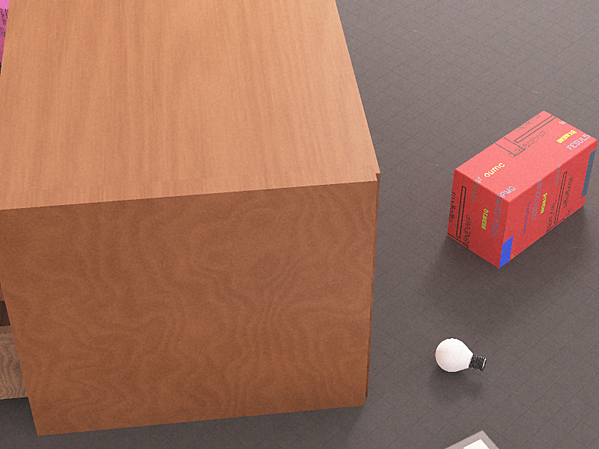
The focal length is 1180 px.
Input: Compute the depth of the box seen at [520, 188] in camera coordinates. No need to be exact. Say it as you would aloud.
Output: One hundred three centimetres.
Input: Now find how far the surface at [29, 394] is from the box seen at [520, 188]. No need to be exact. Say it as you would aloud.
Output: Forty-five centimetres.
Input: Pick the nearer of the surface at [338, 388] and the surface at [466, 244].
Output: The surface at [338, 388].
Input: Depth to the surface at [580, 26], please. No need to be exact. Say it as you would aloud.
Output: One hundred thirty-seven centimetres.
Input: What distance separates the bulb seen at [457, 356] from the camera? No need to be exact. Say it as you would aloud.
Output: Ninety-six centimetres.
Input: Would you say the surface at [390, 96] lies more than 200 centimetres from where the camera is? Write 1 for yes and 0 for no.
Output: 0
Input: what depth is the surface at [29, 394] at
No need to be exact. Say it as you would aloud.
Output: Ninety centimetres.
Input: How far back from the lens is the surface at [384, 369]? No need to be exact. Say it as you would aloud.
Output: Ninety-eight centimetres.
